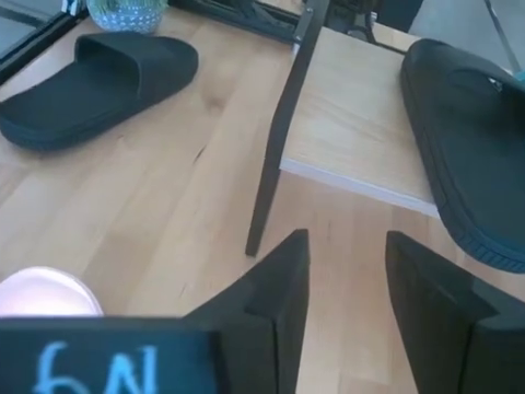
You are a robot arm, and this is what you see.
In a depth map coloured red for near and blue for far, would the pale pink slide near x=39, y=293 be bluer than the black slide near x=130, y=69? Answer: No.
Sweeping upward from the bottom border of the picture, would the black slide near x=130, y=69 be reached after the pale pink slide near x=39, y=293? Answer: Yes.
